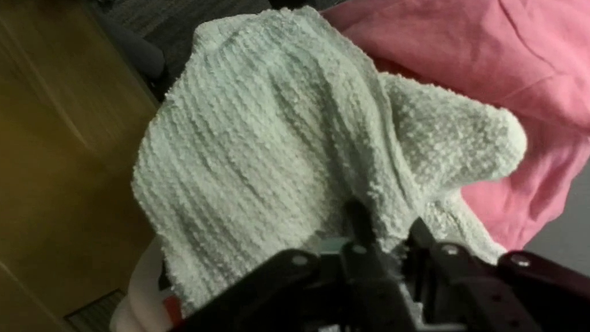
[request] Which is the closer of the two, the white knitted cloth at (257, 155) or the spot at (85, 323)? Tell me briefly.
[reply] Closer: the white knitted cloth at (257, 155)
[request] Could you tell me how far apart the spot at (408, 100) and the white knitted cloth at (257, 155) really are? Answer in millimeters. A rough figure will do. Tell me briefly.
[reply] Approximately 60 mm.
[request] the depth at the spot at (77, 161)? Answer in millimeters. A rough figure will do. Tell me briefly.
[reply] The camera is 523 mm from the spot at (77, 161).
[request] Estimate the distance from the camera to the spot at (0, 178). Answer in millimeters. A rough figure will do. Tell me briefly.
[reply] About 389 mm.
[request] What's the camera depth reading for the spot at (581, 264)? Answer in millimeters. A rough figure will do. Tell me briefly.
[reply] That's 647 mm.
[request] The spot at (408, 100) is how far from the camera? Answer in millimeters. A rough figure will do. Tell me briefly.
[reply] It's 152 mm away.
